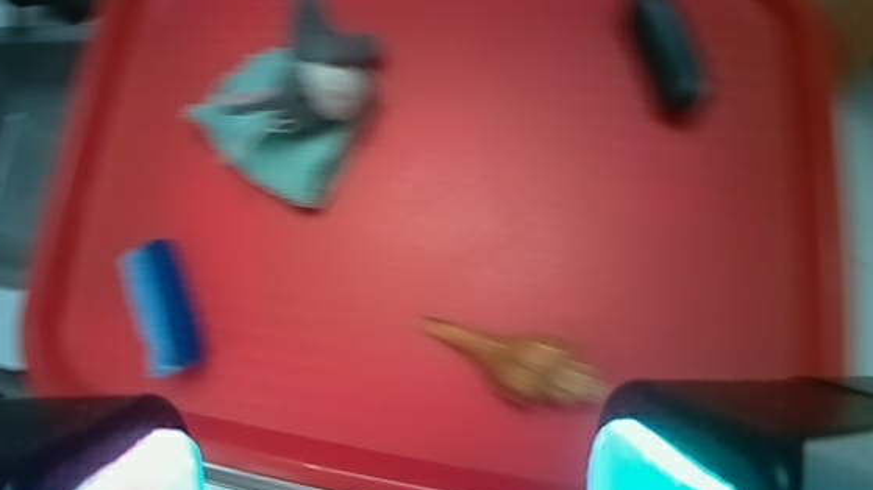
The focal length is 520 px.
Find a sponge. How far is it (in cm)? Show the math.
Position in the image: (161, 308)
Endpoints: (143, 245), (180, 371)
Span in the image = √((180 − 143)² + (371 − 245)²) = 131 px
Physical span ≈ 7.9 cm
Distance = focal length × physical span / span in the image = 520 × 7.9 / 131 = 31.4 cm
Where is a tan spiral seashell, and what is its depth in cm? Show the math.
Position in the image: (517, 362)
Endpoints: (509, 399), (519, 336)
Span in the image = √((519 − 509)² + (399 − 336)²) = 64 px
Physical span ≈ 3.6 cm
Distance = focal length × physical span / span in the image = 520 × 3.6 / 64 = 29.2 cm
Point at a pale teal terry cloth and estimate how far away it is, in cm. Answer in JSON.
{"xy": [272, 130], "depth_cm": 33.0}
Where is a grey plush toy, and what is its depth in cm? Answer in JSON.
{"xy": [334, 74], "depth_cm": 31.3}
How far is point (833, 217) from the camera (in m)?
0.258
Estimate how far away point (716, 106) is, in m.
0.299
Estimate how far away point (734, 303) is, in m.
0.276
